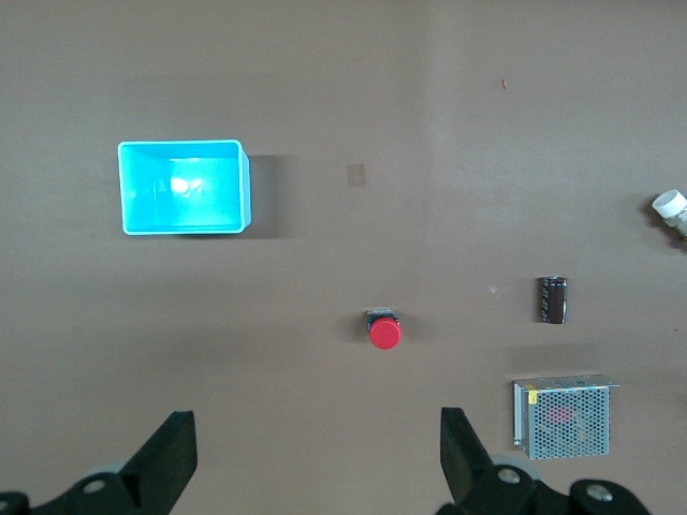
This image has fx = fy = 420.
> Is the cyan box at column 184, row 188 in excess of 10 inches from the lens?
yes
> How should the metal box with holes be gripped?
Grip it firmly by two opposite sides, taking care not to bend its thin metal casing.
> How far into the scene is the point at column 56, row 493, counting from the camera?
about 23.5 inches
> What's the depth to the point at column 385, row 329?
about 19.9 inches
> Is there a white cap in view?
Yes, at the right edge.
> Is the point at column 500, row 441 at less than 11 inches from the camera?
no
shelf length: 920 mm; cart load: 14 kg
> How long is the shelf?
920 mm
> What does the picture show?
A blue bin, a perforated metal box, a dark cylinder, a red-capped item and a white-capped container are spread on a plain greyish-brown surface, with black gripper parts at the bottom edge.
